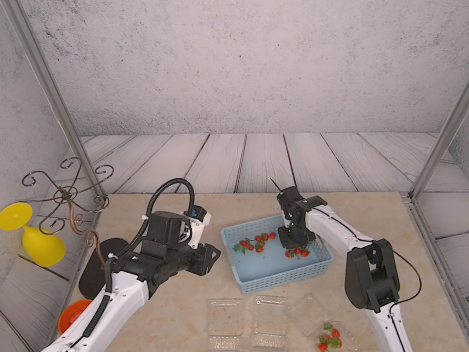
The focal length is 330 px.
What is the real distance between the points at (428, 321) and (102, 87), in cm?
113.6
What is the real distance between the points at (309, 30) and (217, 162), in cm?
49.5
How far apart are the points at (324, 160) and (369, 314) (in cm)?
63.8
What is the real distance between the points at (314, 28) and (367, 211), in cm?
63.6
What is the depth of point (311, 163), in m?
1.172
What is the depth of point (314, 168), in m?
1.194
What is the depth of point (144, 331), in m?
0.907
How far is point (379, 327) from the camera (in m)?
0.660
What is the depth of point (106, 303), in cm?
50.3
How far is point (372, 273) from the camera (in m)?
0.680
